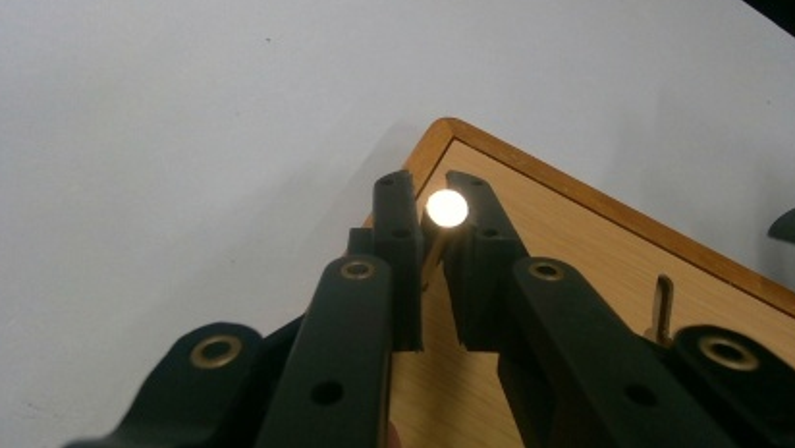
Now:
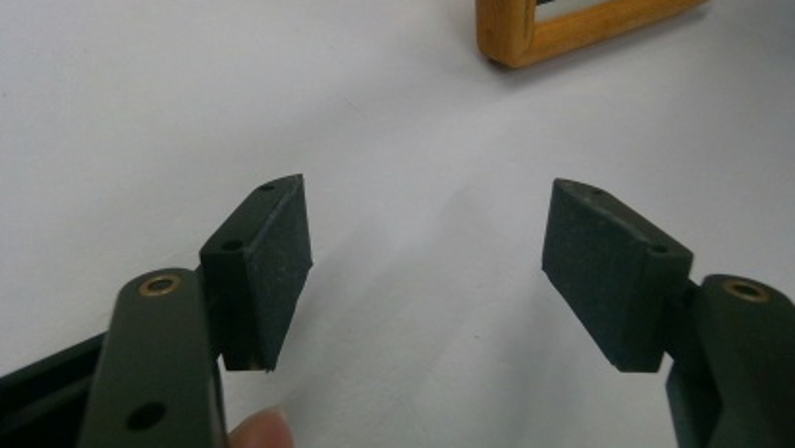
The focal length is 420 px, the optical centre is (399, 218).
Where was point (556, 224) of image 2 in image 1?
on the gripper
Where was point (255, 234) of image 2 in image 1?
on the gripper
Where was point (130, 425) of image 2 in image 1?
on the gripper
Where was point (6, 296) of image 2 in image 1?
out of view
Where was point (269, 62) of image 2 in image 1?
out of view
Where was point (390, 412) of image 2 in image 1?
out of view
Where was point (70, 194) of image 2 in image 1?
out of view
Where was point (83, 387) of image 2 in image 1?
on the gripper
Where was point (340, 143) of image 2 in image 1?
out of view
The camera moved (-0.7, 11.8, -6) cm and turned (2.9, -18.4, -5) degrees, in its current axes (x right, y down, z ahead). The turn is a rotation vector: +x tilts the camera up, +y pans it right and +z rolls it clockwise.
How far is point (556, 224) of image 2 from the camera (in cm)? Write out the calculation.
Same point in image 1: it moves with the camera, so can't triangulate
Depth by eye ≈ 10.0 cm
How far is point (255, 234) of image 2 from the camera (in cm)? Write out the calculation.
Same point in image 1: it moves with the camera, so can't triangulate
Depth by eye ≈ 7.5 cm
